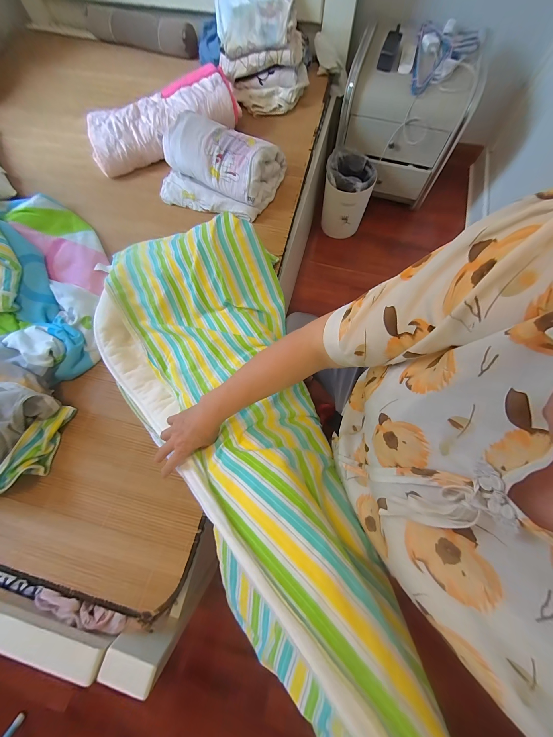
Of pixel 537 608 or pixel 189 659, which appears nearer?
pixel 537 608

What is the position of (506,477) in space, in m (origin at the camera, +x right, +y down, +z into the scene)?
(0.167, 0.079, 0.180)

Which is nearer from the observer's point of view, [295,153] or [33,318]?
[33,318]

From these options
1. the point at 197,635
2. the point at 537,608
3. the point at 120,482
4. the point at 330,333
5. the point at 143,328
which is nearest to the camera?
the point at 537,608

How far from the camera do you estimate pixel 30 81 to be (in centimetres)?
108.6

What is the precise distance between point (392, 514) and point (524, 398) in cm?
16.9

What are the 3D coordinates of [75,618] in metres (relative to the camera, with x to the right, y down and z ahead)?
(-0.390, 0.486, 0.483)

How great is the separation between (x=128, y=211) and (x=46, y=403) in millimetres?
683

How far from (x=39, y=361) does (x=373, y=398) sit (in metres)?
0.77

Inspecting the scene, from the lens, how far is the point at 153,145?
859 millimetres

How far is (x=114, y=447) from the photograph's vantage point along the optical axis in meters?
0.62

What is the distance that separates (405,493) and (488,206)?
73.31 inches

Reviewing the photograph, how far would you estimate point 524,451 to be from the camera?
17.8cm

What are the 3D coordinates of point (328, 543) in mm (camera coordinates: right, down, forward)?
(60, 202, 287)

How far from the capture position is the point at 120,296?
25.93 inches

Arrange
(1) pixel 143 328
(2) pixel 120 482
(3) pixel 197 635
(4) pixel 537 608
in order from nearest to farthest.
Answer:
1. (4) pixel 537 608
2. (2) pixel 120 482
3. (1) pixel 143 328
4. (3) pixel 197 635

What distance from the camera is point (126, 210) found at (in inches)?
33.86

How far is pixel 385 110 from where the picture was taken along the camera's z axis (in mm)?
1003

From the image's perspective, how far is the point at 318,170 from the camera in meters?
1.02

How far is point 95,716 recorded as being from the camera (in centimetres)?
77.9

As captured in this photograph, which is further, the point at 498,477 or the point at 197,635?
the point at 197,635

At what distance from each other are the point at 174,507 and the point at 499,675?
572 mm

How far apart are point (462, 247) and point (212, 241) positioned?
1.895ft
